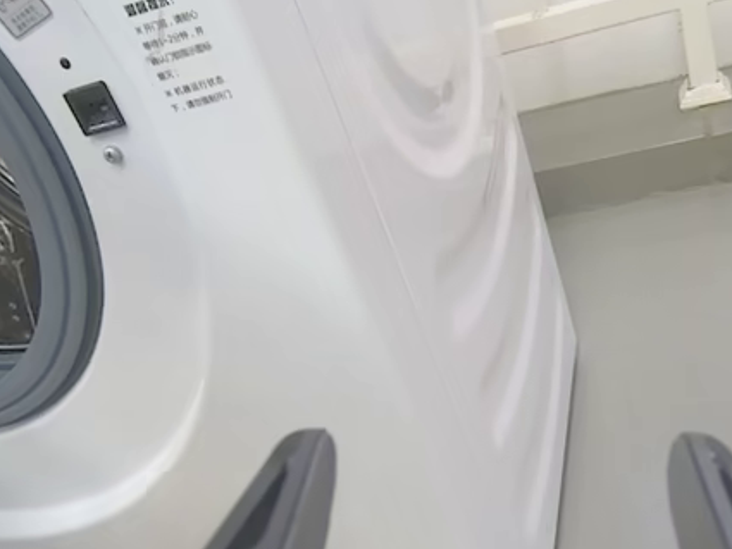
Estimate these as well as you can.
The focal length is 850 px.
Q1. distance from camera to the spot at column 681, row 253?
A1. 90.2 centimeters

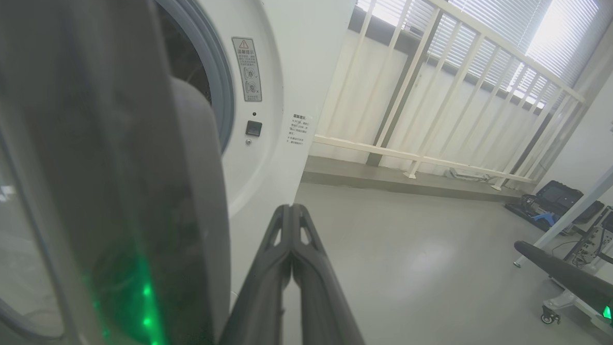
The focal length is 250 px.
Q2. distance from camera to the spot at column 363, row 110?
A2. 134.9 centimeters

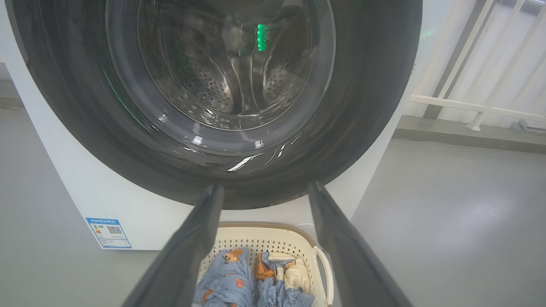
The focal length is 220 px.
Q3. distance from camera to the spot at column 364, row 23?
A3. 23.3 centimeters

